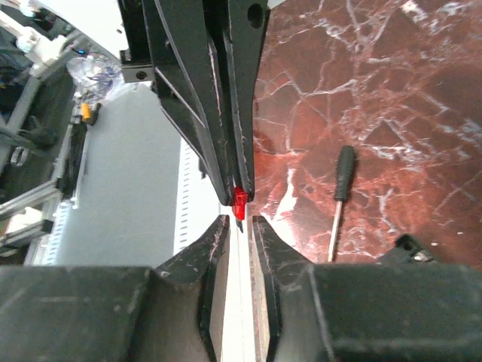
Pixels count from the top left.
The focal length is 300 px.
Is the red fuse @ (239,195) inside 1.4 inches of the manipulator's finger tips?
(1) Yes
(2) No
(1) Yes
